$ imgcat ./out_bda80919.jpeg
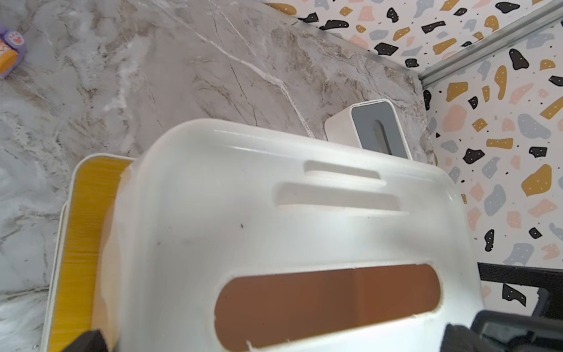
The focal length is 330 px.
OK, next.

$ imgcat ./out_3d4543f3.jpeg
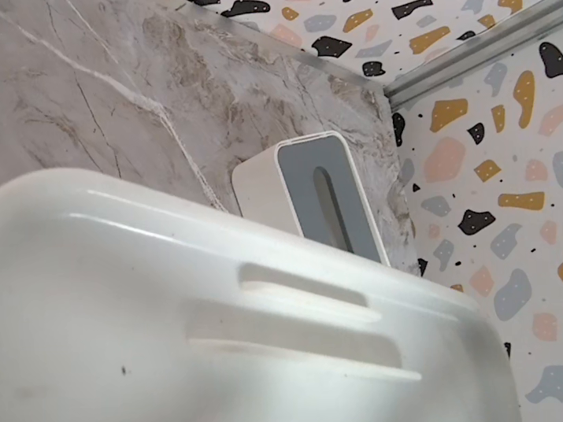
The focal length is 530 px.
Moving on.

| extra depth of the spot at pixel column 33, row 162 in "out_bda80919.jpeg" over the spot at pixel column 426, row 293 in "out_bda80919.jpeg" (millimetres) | 144 |
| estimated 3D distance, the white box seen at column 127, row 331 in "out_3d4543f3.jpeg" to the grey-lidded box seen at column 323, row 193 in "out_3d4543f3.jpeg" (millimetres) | 448 |
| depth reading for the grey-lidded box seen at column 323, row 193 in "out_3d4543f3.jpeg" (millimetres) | 542 |
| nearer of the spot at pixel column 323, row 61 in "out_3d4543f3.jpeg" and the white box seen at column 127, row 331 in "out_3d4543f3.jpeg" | white box seen at column 127, row 331 in "out_3d4543f3.jpeg" |
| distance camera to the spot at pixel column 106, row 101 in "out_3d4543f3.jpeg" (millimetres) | 446 |
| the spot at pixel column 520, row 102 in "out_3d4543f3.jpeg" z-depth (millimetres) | 760 |
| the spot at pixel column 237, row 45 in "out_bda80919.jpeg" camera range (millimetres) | 488 |
